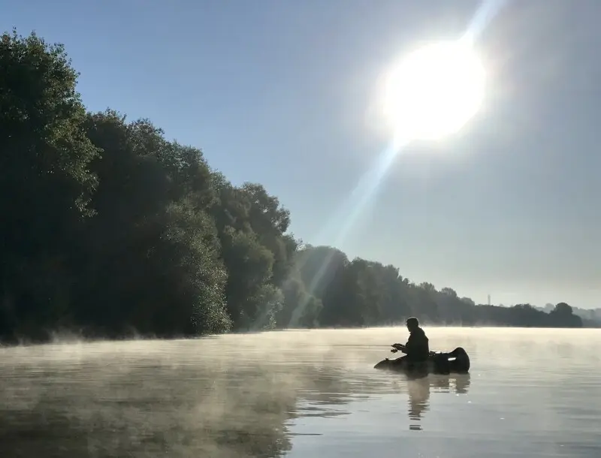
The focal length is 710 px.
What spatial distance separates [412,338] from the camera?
25.7 metres

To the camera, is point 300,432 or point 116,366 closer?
point 300,432

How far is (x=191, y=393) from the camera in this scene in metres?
17.8

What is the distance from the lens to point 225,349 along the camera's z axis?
4306 cm

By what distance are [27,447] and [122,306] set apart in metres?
51.5

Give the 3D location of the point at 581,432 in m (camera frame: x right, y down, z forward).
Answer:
(4.73, 3.44, 12.02)

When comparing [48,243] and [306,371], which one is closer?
[306,371]

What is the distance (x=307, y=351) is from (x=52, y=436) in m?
33.4

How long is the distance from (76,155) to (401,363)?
30.3 m

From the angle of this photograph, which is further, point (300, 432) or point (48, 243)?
point (48, 243)

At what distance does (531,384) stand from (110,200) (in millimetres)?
44531

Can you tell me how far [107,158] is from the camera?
59531 mm

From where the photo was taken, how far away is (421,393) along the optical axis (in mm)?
19016

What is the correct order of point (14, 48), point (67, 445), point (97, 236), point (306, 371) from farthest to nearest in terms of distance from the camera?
point (97, 236) > point (14, 48) > point (306, 371) > point (67, 445)

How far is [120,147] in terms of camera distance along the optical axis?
6053 cm

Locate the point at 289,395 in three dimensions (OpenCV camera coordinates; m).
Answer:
(-0.27, 4.07, 17.45)

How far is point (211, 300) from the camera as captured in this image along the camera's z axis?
6731cm

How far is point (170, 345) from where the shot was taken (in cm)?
4762

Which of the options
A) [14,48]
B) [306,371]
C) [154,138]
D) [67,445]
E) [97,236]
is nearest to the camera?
[67,445]

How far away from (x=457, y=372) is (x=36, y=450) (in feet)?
60.5

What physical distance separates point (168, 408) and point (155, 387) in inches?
194

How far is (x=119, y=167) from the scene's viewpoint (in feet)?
198

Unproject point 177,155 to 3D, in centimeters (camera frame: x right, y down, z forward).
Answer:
(-1272, -759, 7388)
